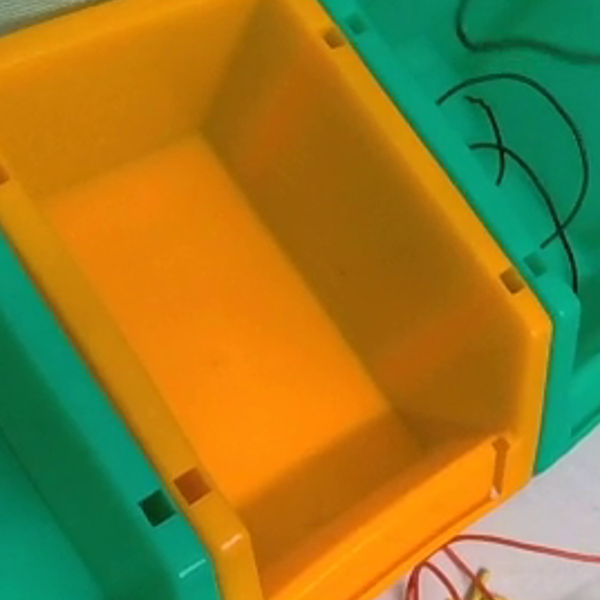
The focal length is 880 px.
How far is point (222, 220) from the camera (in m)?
0.313
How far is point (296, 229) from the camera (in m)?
0.305
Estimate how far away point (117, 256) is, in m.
0.297
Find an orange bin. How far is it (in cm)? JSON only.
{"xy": [314, 339], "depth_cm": 31.0}
